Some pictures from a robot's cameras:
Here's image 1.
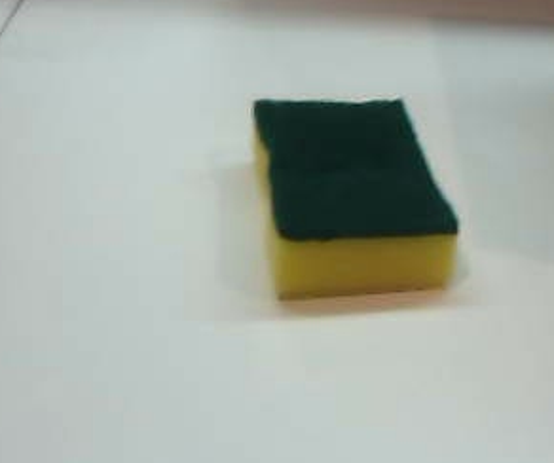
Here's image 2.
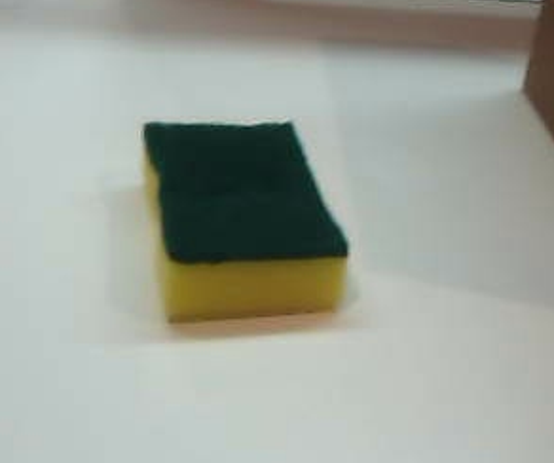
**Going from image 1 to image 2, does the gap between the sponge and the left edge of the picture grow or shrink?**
shrink

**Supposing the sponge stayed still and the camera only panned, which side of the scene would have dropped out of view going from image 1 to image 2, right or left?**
left

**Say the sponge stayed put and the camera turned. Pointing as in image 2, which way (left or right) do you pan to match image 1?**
left

